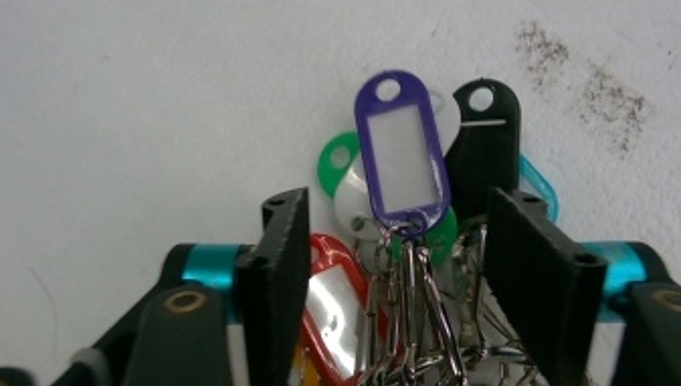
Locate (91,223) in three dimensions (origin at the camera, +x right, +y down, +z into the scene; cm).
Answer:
(-7.7, 0.9, 13.7)

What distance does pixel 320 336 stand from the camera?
0.107m

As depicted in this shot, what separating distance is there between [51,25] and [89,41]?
0.019m

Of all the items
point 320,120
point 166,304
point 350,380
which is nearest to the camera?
point 166,304

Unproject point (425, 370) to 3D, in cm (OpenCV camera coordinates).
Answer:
(1.9, 4.0, 9.8)

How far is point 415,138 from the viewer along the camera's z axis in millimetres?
122

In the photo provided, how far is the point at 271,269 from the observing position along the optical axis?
0.223 feet

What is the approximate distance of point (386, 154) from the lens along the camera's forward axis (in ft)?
0.399

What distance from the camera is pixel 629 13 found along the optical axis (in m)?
0.148

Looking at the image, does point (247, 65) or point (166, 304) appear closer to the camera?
point (166, 304)

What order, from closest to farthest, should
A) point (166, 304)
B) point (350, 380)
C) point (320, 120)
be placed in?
point (166, 304) → point (350, 380) → point (320, 120)

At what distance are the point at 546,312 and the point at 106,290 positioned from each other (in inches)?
4.64

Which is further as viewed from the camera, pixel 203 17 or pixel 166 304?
pixel 203 17

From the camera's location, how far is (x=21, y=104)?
0.511ft

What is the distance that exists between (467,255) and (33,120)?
5.87 inches

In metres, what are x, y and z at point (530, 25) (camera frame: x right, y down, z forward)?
(0.065, -0.057, 0.150)

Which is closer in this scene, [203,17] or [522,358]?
[522,358]

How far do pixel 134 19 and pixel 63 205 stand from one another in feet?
0.240

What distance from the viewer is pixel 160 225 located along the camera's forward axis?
0.135 m

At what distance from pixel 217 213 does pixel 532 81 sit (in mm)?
109

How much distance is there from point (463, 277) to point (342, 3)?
110mm

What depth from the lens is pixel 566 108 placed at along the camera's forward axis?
0.137 metres

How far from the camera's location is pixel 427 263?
0.110 metres
